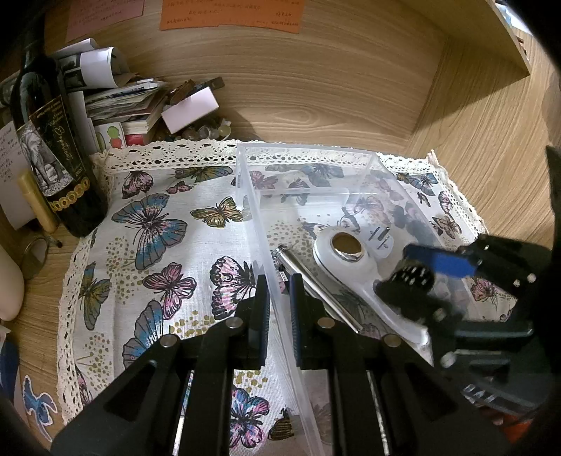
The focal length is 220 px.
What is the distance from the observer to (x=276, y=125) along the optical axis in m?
0.35

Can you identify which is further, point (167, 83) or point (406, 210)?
point (167, 83)

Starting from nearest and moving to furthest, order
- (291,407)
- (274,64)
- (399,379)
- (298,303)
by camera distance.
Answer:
(399,379) < (298,303) < (291,407) < (274,64)

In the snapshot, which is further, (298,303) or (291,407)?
(291,407)

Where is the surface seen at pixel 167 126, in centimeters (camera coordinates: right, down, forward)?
(-15.1, -13.4, 23.6)

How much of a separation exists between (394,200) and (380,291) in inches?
4.67

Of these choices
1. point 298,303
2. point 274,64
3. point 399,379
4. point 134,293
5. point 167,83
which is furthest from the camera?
point 274,64

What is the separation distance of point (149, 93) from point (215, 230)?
17.5 centimetres

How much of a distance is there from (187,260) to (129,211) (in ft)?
0.32

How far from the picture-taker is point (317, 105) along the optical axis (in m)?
0.34

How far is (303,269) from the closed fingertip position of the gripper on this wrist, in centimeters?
6.0

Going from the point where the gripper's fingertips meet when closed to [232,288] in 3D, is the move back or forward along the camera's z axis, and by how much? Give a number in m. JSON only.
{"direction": "forward", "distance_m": 0.043}

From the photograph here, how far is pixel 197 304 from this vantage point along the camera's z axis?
0.16 metres

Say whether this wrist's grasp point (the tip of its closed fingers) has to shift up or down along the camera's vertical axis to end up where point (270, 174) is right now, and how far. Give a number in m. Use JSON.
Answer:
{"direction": "up", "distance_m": 0.091}

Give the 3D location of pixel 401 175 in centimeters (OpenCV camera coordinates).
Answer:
(23.4, -10.0, 36.0)

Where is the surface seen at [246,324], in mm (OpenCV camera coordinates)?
(-14, 39, 79)

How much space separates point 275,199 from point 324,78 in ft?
0.79

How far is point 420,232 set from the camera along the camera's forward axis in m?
0.17

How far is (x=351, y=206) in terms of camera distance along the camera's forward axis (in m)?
0.27

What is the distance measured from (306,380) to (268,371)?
3.1 centimetres

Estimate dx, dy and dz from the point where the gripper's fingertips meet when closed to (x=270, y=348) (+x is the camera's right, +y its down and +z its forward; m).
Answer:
(-0.007, 0.059, 0.016)

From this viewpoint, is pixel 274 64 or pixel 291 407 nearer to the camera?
pixel 291 407

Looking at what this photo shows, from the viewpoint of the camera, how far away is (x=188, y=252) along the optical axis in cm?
18.7

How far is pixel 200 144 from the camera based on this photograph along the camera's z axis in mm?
238

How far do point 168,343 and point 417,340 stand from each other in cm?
19.9

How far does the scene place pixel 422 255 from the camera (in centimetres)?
11.9

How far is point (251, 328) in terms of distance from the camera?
77 millimetres
